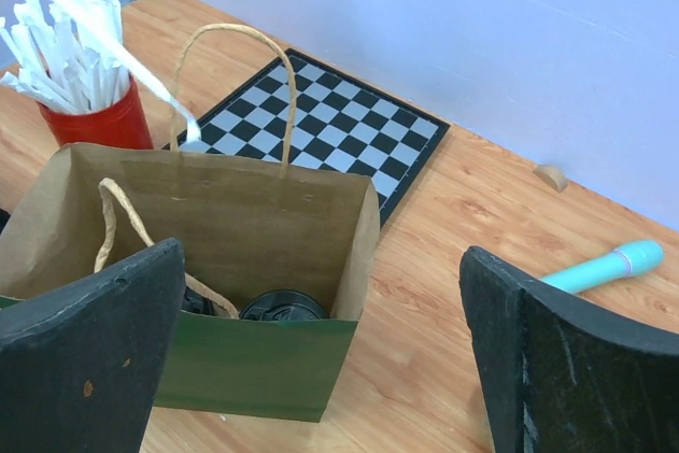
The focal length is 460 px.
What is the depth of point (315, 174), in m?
0.329
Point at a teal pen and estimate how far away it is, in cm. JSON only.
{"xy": [637, 256], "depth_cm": 60.9}
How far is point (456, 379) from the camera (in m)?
0.519
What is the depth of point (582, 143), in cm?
68.9
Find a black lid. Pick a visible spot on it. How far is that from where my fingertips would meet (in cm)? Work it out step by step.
Where the fingertips would meet: pixel (321, 250), depth ≈ 14.9 cm
Black lid: pixel (282, 305), depth ≈ 41.5 cm
Ahead = object depth − fingertip depth = 41.5 − 14.9 = 26.6 cm
Right of the fingertips ≈ -4.6 cm
Down from the fingertips ≈ 8.1 cm
Straight-line distance = √(ahead² + right² + down²) = √(26.6² + (-4.6)² + 8.1²) = 28.2 cm
